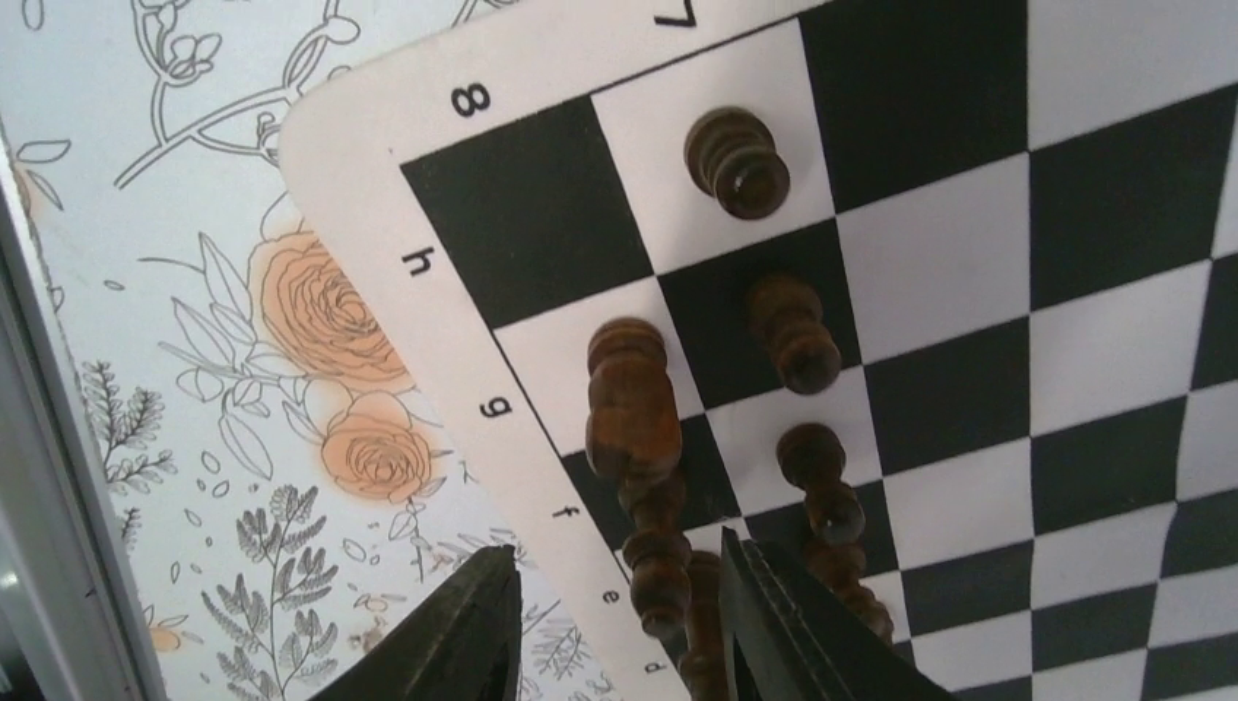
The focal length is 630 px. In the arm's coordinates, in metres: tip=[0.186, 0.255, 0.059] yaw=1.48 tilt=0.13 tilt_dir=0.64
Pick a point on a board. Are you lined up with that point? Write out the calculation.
Board: pixel (1003, 225)
Where the gripper would land: (615, 383)
Offset right in the picture ≈ 0.079 m
Offset up in the picture ≈ 0.034 m
Picture right, in the arm's axes = (cos(yaw), sin(yaw)) = (cos(1.48), sin(1.48)) = (0.091, 0.996)
Picture up, in the arm's axes = (-sin(yaw), cos(yaw)) = (-0.996, 0.091)
Move = offset right × picture right + offset up × picture up = 0.079 × (0.091, 0.996) + 0.034 × (-0.996, 0.091) = (-0.027, 0.082) m
Goal = tip + move = (0.186, 0.255) + (-0.027, 0.082) = (0.159, 0.337) m
Length of the move = √((-0.027)² + 0.082²) = 0.086 m
Lined up (within 0.02 m)? 0.086 ≥ 0.02, so no
